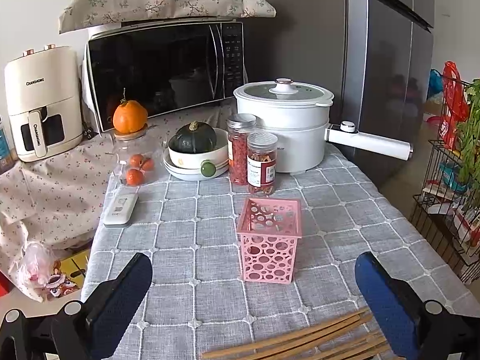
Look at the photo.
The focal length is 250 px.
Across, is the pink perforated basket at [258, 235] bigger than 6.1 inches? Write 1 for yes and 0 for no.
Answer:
0
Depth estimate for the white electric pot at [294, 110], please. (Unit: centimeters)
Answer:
48.5 centimeters
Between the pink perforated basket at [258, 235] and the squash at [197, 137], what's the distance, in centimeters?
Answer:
33.0 centimeters
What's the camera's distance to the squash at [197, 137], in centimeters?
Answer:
54.3 centimeters
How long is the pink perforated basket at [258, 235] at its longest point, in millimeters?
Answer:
119 millimeters
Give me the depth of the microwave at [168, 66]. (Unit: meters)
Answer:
0.578 meters
